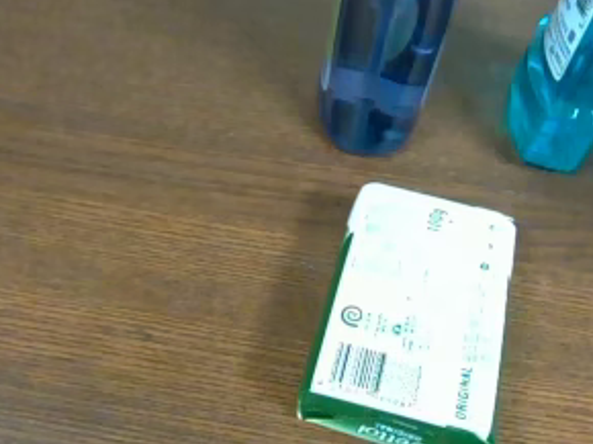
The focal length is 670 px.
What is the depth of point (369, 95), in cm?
25.4
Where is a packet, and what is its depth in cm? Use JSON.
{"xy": [412, 322], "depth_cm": 20.2}
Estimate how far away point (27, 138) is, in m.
0.26
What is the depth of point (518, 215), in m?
0.27
